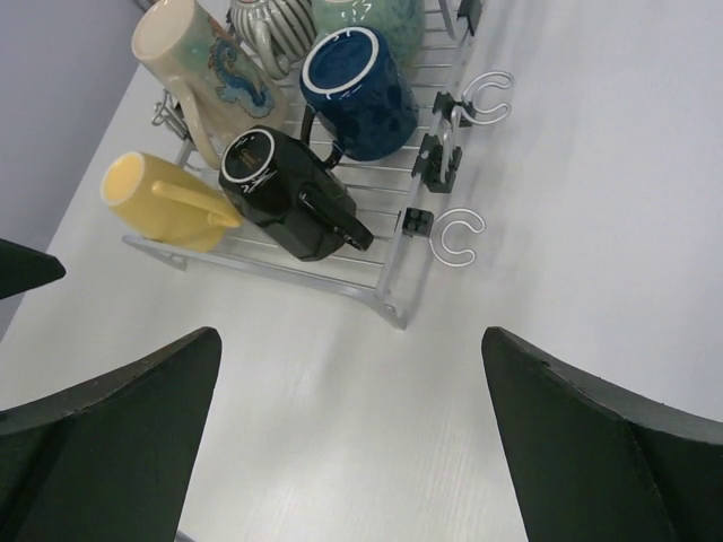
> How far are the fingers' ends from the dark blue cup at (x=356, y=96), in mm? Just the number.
266
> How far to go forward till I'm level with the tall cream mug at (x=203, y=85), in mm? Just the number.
321
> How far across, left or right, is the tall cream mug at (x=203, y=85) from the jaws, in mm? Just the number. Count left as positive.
+143
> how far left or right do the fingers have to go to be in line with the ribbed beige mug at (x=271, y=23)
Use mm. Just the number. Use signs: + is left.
+90
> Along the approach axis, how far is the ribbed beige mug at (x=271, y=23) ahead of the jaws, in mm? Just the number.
421
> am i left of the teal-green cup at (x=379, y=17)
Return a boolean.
True
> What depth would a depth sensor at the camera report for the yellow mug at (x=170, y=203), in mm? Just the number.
407
